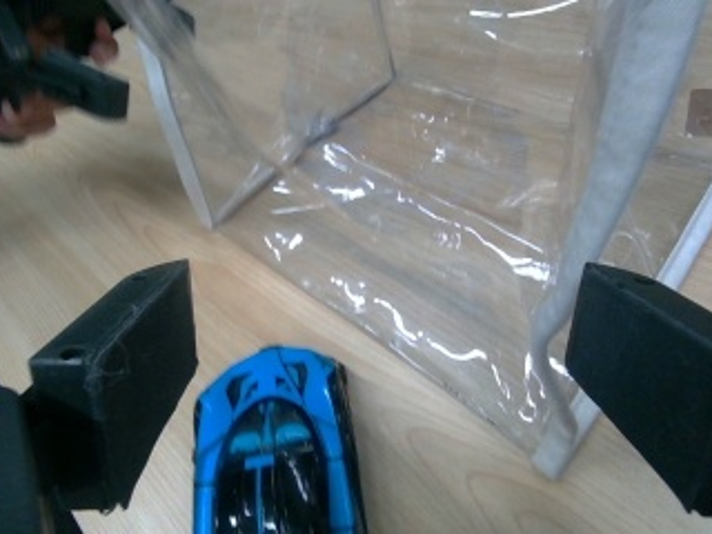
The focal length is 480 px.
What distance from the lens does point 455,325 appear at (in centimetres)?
24.1

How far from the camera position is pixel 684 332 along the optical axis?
0.240 feet

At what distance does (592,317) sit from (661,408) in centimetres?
2.1

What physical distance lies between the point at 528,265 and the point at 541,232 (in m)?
0.03

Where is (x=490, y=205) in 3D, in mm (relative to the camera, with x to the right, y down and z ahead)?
(78, -36, 288)

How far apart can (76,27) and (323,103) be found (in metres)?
0.18

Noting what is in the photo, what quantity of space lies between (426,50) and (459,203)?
0.19m

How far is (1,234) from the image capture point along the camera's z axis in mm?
362

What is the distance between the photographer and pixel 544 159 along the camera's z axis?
30.5 centimetres

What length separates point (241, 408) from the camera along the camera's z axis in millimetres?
206

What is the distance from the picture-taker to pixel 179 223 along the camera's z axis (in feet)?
1.08

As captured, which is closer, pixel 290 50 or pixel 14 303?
pixel 14 303

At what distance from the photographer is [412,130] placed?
348mm

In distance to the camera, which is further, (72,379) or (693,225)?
(693,225)

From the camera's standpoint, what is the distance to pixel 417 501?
0.19 metres

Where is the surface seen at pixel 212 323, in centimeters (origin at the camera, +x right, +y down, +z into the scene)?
(-8.1, 3.2, 26.9)

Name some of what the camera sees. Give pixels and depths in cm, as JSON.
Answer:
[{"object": "car", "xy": [279, 457], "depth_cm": 18.1}, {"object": "bag", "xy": [441, 201], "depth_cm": 29.8}]
